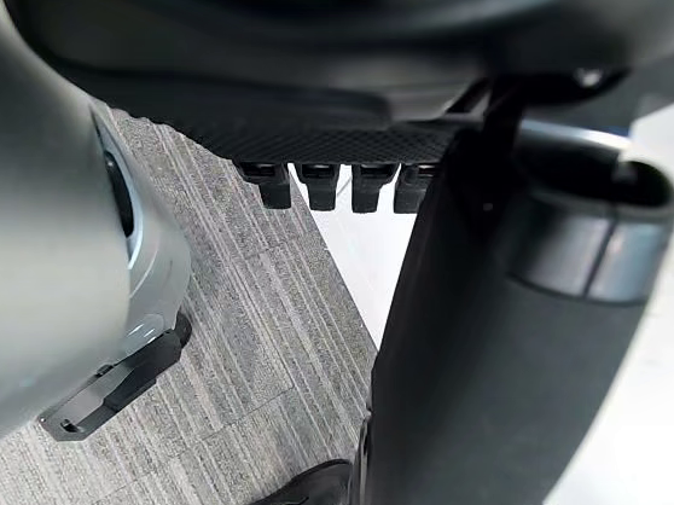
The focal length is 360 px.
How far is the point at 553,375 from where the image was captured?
43 millimetres

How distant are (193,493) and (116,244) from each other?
1.695 feet

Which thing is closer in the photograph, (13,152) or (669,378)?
(13,152)

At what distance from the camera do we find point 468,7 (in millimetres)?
40

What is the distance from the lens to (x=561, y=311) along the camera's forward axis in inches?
1.60

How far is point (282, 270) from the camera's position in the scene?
1.885 feet

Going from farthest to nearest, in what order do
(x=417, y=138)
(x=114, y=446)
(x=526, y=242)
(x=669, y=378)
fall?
(x=114, y=446) → (x=669, y=378) → (x=417, y=138) → (x=526, y=242)

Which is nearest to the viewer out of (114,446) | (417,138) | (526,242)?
(526,242)

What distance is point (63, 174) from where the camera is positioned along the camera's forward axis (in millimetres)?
85

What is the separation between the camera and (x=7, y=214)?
0.071 meters

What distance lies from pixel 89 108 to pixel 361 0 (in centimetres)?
9.8

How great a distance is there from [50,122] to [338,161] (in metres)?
0.063

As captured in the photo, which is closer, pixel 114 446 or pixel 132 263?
pixel 132 263

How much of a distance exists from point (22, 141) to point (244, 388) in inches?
20.03

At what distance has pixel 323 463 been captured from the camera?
53.2 centimetres

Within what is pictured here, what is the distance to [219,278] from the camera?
1.790ft

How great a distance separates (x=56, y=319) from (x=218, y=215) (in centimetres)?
49.6

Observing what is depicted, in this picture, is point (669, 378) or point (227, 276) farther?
point (227, 276)

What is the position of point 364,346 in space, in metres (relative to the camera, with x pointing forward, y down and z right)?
(0.589, 0.154, 0.046)

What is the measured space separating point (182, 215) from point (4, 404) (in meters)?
0.502

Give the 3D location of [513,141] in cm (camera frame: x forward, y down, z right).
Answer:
(4.4, -1.3, 2.2)

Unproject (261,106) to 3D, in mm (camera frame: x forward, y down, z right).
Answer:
(56, -22, -11)

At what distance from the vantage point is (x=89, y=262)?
96mm
